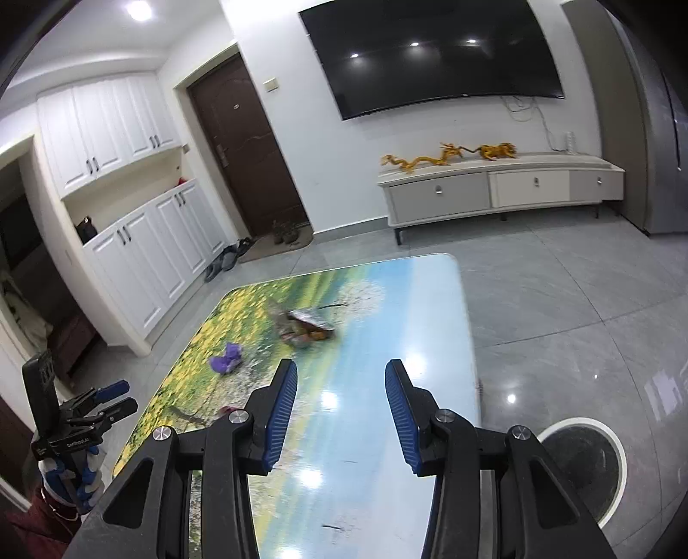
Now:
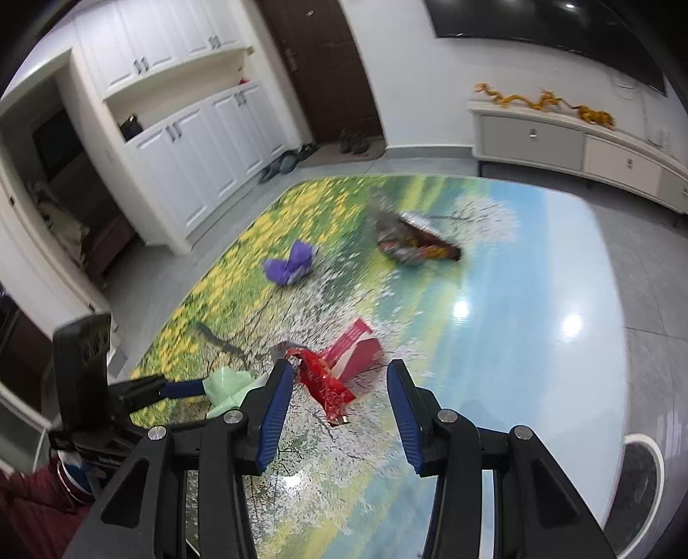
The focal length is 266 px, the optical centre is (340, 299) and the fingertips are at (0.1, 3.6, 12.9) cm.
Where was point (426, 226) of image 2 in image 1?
[308, 319]
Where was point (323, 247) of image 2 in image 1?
[248, 344]
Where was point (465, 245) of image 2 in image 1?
[340, 325]
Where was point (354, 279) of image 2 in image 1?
[268, 363]
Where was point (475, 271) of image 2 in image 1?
[346, 343]
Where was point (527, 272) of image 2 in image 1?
[385, 334]
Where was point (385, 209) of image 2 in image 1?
[278, 313]
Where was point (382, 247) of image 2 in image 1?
[283, 338]
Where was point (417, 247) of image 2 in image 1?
[306, 334]
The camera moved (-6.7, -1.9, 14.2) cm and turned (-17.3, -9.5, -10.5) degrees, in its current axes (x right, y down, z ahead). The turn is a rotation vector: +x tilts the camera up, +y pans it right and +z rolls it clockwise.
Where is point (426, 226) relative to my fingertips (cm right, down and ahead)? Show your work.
Match in image 1: (308, 319)
Lens distortion: too large to triangulate
Depth ≈ 26.5 cm
Right of the camera ≈ 9.2 cm
Down from the camera ≈ -7.8 cm
Offset = (right, down, depth) − fingertips = (9.2, -7.8, 26.5) − (0.1, 3.6, 12.9) = (9.1, -11.4, 13.6) cm
Between the fingers? no
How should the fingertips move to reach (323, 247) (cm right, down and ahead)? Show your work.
Match in image 1: (248, 344)
Lens distortion: too large to triangulate
Depth ≈ 35.0 cm
Right of the camera = (x − centre x) × depth / focal length = (323 − 340) × 35.0 / 266 = -2.2 cm
Down from the camera = (y − centre y) × depth / focal length = (247 − 299) × 35.0 / 266 = -6.8 cm
Offset = (right, down, depth) − fingertips = (-2.2, -6.8, 35.0) − (0.1, 3.6, 12.9) = (-2.3, -10.4, 22.1) cm
Between the fingers? no
